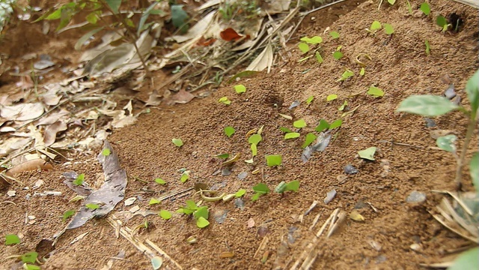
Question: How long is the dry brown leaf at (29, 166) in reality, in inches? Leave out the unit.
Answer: 2

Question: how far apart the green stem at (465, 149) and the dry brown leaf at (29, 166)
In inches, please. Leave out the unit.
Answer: 19

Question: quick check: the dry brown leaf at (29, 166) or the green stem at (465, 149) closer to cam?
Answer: green stem

